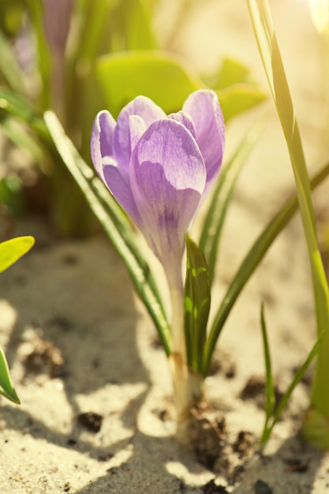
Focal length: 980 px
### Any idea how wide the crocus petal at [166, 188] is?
0.7 in

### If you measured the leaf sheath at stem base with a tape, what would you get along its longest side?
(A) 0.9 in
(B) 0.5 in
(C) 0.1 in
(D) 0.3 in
(A)

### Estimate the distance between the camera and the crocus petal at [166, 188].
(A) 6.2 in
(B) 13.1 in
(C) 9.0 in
(C)

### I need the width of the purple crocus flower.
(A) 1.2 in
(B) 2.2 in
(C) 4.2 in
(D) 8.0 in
(A)

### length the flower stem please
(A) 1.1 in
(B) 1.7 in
(B)

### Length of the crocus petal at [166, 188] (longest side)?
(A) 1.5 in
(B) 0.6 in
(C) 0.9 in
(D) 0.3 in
(A)

